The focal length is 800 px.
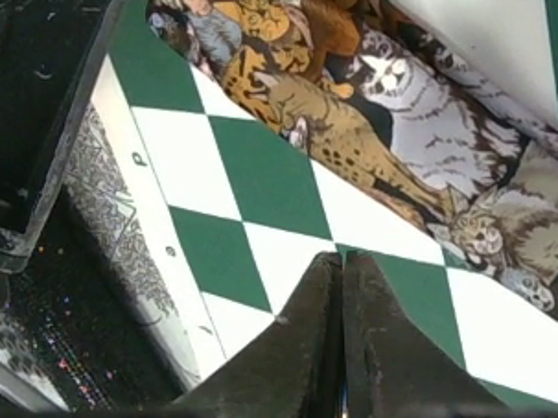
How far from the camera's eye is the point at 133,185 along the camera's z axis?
0.286m

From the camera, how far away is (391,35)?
16.6cm

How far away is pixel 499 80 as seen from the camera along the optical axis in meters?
0.162

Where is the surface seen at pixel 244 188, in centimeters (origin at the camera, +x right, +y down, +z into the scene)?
(-1.0, -0.6, 24.3)

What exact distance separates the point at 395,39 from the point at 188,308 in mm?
169

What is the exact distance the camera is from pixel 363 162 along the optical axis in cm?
17.4

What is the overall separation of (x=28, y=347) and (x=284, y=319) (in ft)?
0.800

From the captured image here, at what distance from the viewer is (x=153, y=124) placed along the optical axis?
258 mm

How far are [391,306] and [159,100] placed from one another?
0.509 feet

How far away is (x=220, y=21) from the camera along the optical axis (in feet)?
0.580

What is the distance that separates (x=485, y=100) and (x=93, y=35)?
0.324 ft

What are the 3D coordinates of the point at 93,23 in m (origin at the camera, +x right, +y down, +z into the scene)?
(-0.045, -0.046, 0.199)

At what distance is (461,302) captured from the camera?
8.09 inches

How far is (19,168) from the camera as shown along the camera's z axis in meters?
0.202

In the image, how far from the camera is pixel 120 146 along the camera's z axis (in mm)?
277

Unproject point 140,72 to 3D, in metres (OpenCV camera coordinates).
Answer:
(-0.042, -0.042, 0.247)

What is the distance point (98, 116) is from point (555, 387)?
171mm

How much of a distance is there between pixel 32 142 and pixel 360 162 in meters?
0.083
